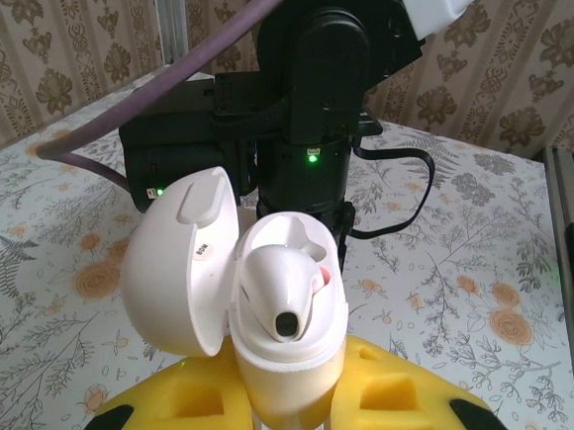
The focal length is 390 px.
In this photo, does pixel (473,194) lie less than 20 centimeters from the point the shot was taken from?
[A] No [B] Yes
A
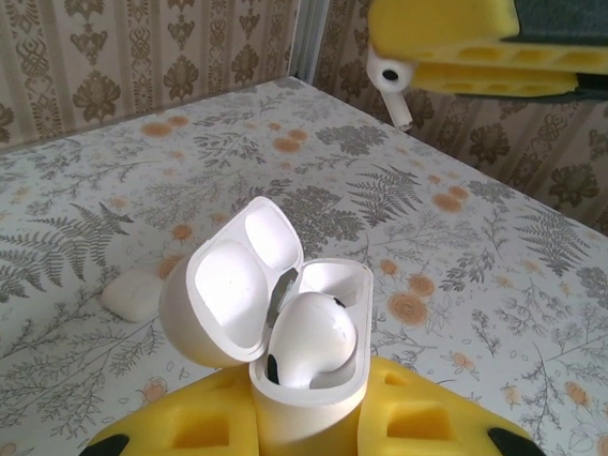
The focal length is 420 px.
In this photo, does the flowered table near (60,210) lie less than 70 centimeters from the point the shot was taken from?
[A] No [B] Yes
B
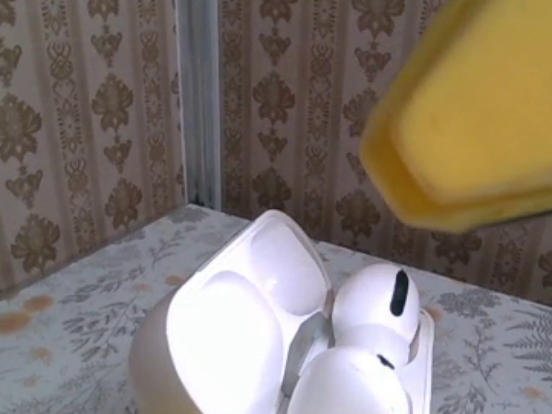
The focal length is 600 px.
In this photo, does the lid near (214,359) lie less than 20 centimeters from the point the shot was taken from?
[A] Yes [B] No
A
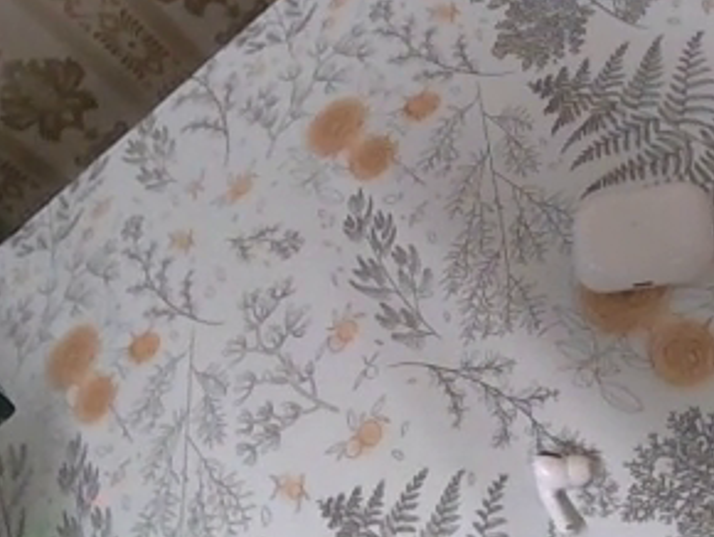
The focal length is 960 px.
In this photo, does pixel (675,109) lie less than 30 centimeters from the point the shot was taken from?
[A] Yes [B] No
B
